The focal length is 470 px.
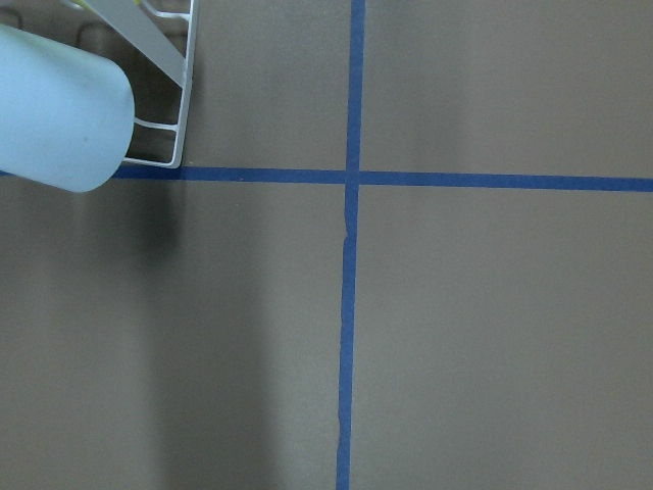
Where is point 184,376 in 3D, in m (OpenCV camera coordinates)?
(-0.107, 0.099, 0.352)

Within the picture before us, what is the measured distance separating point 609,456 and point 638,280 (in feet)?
0.445

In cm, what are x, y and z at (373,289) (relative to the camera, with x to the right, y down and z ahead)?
(3.4, 3.4, 35.0)

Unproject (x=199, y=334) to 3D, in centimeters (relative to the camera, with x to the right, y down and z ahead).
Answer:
(-9.5, 6.7, 35.1)

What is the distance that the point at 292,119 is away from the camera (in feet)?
1.130

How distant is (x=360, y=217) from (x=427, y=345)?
0.107 meters

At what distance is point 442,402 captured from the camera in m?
0.354

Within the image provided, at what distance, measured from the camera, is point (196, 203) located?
347 millimetres

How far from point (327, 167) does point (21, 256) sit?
23.5cm

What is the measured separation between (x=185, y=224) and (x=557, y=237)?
275 millimetres

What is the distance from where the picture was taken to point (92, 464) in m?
0.354

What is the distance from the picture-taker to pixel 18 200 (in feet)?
1.137

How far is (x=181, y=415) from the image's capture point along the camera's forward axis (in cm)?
35.3

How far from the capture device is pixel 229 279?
34.9 centimetres

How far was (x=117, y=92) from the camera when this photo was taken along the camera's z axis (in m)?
0.243

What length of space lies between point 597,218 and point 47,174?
357 mm

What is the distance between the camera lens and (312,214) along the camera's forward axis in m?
0.348

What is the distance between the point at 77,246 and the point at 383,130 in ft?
0.791
